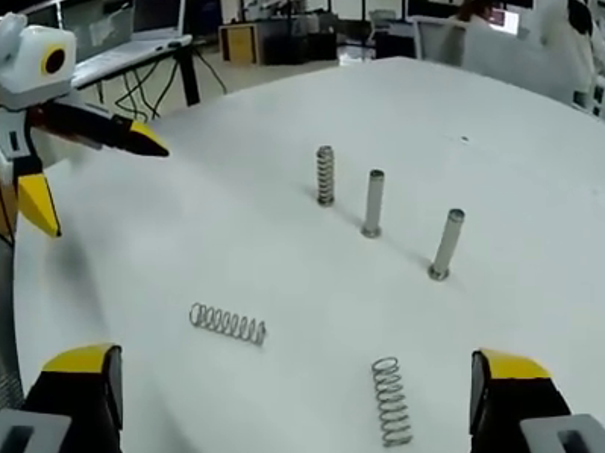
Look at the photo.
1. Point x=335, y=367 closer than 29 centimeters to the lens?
Yes
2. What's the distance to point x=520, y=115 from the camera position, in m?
Somewhere near 0.539 meters.
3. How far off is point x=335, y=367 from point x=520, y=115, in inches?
It comes to 25.7 inches.
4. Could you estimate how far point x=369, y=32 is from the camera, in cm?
I'd say 464.9 centimeters.
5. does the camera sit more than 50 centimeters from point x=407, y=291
No
